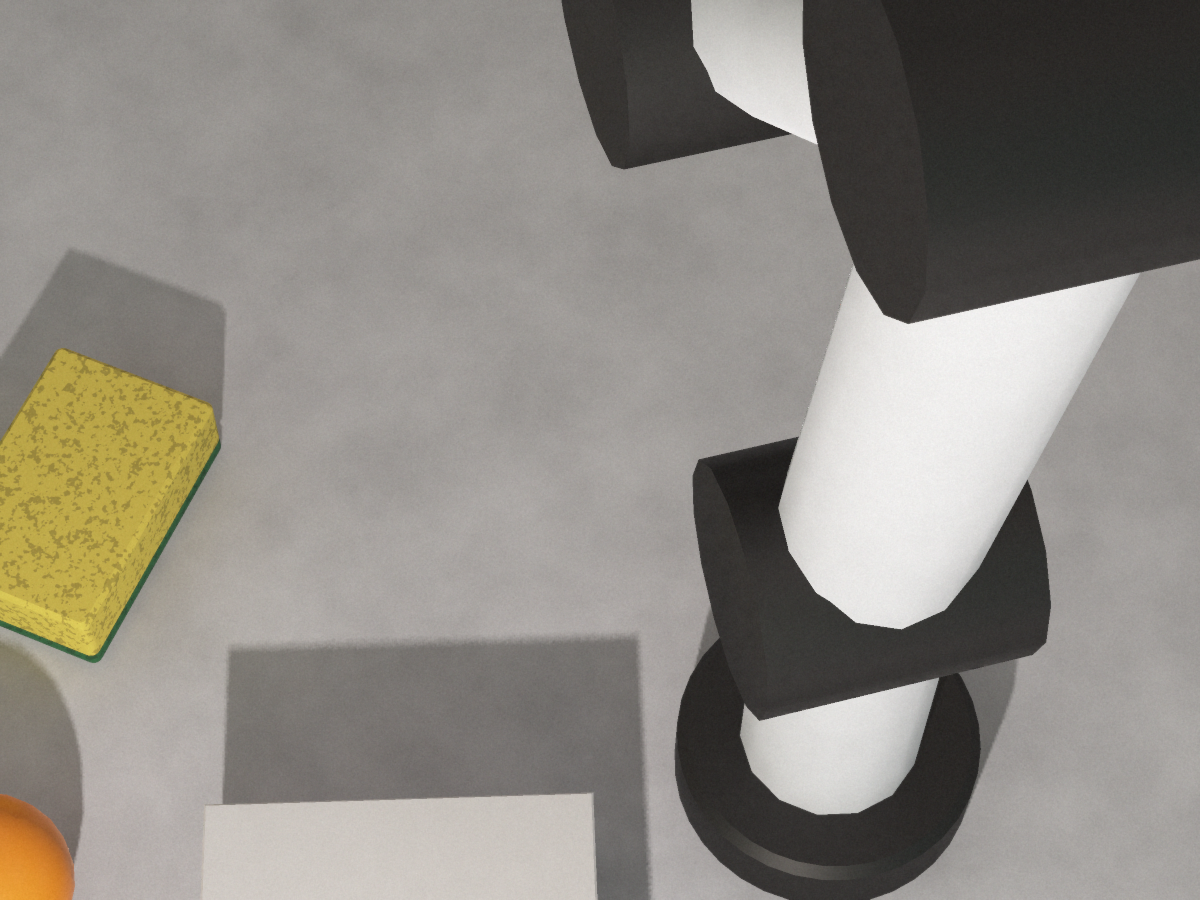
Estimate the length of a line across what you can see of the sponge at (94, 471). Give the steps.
Actual size ≈ 11.7 cm
Edge pixels: (6, 628), (147, 379)
Size in the image = √((147 - 6)² + (628 - 379)²) = 286 px
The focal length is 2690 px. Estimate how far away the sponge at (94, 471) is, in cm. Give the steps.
Distance = focal length · actual size / size in the image = 2690 · 11.7 / 286 = 110.0 cm
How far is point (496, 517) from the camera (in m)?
1.119
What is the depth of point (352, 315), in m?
1.167
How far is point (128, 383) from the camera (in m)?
1.109
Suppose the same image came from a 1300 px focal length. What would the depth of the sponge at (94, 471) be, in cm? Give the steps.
Distance = focal length · actual size / size in the image = 1300 · 11.7 / 286 = 53.2 cm
